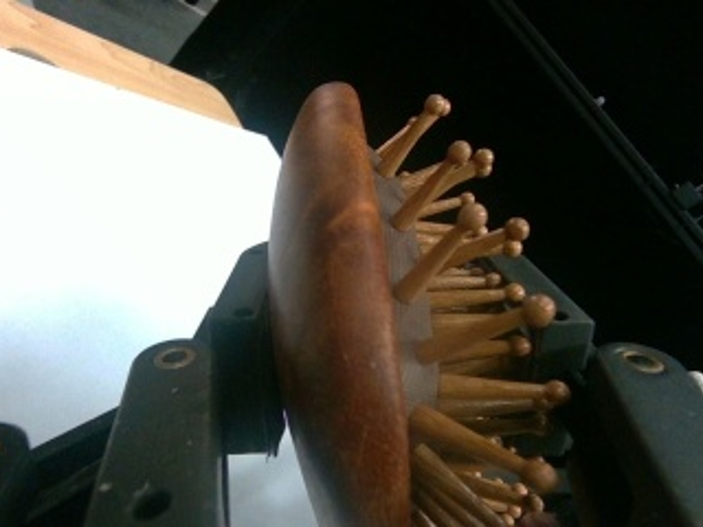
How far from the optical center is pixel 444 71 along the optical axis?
112.4 centimetres

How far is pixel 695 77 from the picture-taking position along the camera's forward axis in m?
0.896

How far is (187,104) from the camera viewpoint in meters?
0.487

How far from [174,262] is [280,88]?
1.149 metres

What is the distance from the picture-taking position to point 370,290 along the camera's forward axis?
0.066 metres

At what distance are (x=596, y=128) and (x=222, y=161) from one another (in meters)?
0.815

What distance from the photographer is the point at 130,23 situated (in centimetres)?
170.5

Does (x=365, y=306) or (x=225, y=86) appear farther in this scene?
(x=225, y=86)

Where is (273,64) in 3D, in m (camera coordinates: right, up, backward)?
(-0.224, 0.567, -1.350)

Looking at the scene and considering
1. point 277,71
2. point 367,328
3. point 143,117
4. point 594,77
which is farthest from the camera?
point 277,71

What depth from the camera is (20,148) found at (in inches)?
10.59

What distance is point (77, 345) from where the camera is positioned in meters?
0.228

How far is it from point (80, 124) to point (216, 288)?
0.147m

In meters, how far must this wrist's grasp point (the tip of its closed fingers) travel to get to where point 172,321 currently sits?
0.207

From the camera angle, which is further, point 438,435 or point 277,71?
point 277,71

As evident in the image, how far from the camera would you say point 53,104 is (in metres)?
0.310

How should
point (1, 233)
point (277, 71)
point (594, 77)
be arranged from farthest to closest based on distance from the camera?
1. point (277, 71)
2. point (594, 77)
3. point (1, 233)

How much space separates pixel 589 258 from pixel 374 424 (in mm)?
1040

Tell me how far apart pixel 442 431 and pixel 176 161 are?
0.364m

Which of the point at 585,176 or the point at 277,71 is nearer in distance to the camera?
the point at 585,176

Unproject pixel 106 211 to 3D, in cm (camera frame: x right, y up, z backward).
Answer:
(-15.4, 3.2, -29.3)

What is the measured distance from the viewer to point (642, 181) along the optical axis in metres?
0.928

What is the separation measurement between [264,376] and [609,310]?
40.99 inches

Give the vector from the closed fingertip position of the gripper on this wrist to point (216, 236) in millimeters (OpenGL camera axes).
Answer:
(-110, 29, -252)

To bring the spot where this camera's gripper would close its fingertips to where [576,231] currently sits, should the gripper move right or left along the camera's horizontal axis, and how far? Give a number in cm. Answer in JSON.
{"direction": "right", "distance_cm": 45.5}

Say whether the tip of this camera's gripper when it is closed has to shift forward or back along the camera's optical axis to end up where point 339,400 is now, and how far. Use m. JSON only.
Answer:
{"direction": "back", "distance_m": 0.051}

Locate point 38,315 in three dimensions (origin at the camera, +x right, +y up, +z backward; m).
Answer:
(-0.150, -0.025, -0.222)
